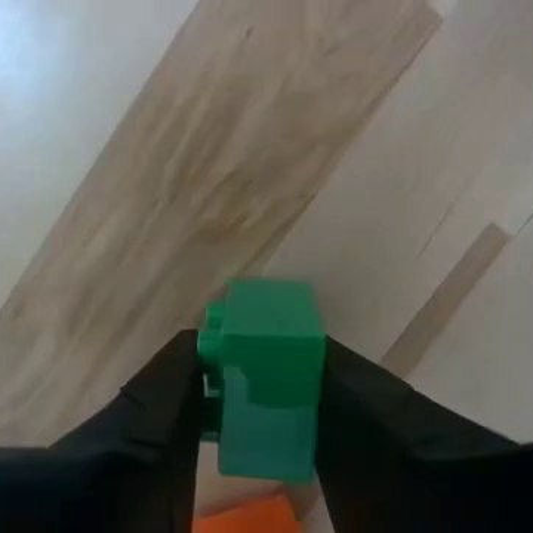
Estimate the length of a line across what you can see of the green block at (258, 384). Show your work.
Actual size: about 4.3 cm
Edges: (251, 476), (266, 281)
Size in the image = sqrt((266 - 251)^2 + (476 - 281)^2) = 196 px
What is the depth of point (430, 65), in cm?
10.8
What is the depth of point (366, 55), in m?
0.10
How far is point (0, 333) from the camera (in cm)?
11.1
